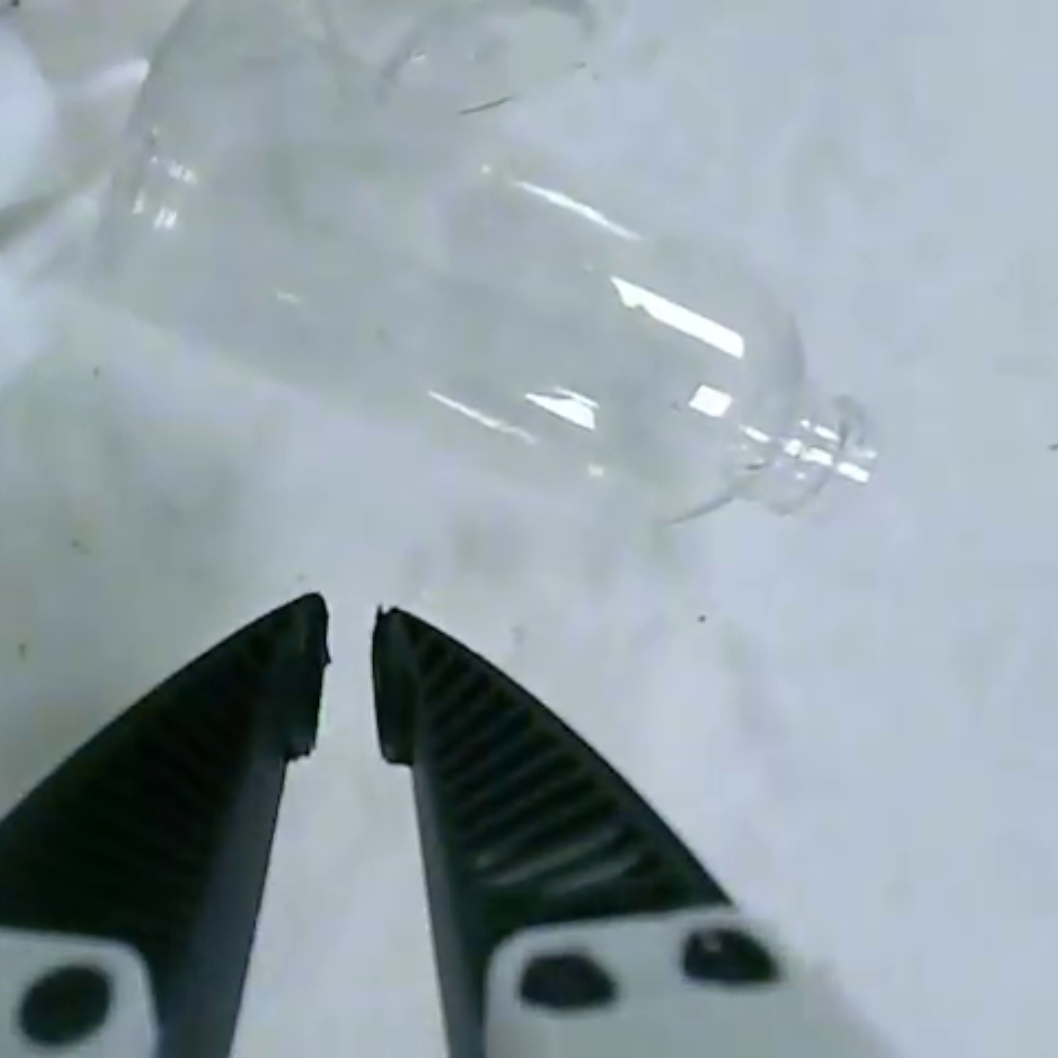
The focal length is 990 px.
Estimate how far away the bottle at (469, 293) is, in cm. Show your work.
Real size ≈ 14.4 cm
Opposite edges: (133, 125), (846, 481)
Apparent size = √((846 - 133)² + (481 - 125)²) = 797 px
Depth = focal length · real size / apparent size = 990 · 14.4 / 797 = 17.9 cm
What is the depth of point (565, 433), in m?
0.18
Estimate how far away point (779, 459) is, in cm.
19.0
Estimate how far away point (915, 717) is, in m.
0.20
